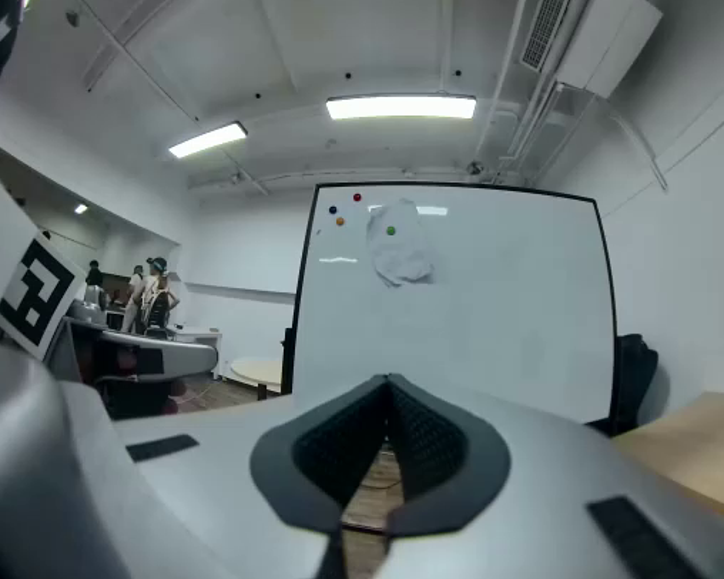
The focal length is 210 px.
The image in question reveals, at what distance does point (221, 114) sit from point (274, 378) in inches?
117.19

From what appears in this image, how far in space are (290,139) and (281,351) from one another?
2851 mm

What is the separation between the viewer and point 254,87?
1633 millimetres

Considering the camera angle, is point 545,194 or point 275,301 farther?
point 275,301

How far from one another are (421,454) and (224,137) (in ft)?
9.34

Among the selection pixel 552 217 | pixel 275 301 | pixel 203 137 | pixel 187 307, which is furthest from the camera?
pixel 187 307

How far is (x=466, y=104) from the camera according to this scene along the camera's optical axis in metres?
1.20

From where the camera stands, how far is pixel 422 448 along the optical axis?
79 millimetres

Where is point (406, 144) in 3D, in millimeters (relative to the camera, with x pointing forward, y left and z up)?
(2243, -520, 1762)

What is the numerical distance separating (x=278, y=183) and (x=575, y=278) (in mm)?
3630

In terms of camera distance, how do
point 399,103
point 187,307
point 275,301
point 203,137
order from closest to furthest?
1. point 399,103
2. point 203,137
3. point 275,301
4. point 187,307

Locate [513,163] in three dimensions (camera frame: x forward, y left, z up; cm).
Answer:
(194.6, -180.4, 150.3)

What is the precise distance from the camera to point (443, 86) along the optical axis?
4.736ft

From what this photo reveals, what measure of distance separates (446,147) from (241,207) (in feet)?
11.10

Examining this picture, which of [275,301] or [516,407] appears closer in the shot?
[516,407]

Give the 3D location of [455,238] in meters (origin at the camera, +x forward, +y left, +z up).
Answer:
(0.682, -0.321, 0.173)

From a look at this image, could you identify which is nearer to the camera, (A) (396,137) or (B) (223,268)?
(A) (396,137)

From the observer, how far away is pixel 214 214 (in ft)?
11.52

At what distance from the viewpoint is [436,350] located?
644 mm

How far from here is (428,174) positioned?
8.402 ft

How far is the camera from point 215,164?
107.91 inches

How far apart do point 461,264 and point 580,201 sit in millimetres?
633

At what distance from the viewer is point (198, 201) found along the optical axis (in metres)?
3.54
